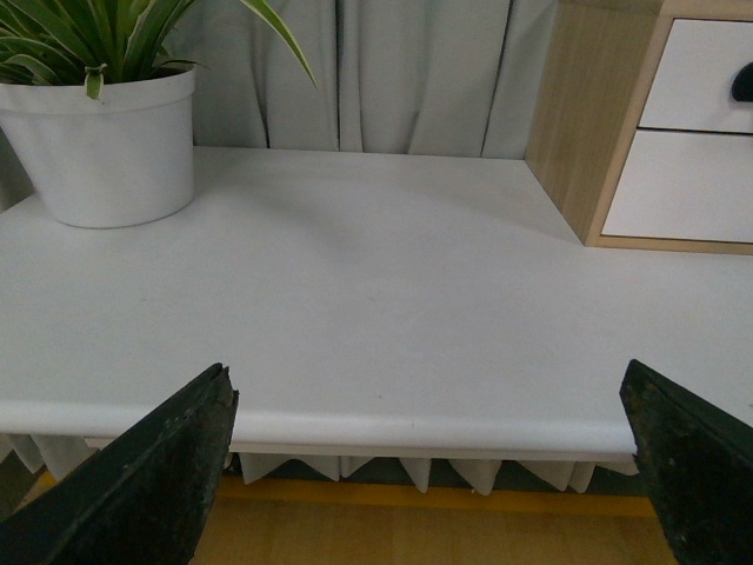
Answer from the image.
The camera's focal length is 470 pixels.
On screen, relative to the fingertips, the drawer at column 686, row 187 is higher.
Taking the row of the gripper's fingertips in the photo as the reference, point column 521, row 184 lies above it.
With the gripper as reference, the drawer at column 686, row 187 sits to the right.
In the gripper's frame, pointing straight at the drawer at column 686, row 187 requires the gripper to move down.
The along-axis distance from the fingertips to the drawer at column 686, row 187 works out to 12.9 inches.
